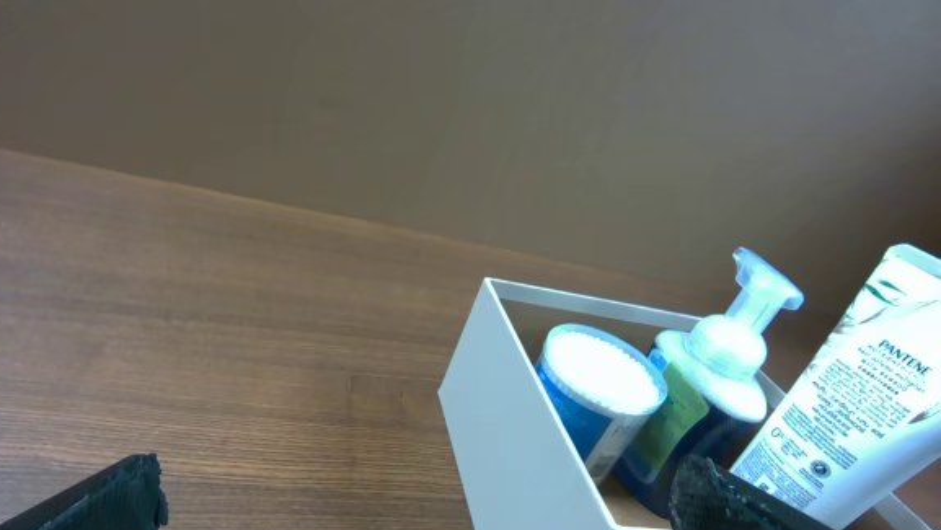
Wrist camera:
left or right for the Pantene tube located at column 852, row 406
Right!
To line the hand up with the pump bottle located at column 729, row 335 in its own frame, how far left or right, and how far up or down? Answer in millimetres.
To line the gripper up with the pump bottle located at column 729, row 335 in its own frame, it should move 186 millimetres to the right and 88 millimetres down.
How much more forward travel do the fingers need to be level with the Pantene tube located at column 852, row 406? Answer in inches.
Close to 5.0 inches.
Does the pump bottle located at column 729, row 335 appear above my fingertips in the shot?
Yes.
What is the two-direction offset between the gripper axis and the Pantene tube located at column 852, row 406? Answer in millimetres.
You'd move 203 millimetres to the right and 82 millimetres down.
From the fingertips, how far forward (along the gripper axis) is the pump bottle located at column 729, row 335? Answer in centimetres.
Looks like 20.2 centimetres.
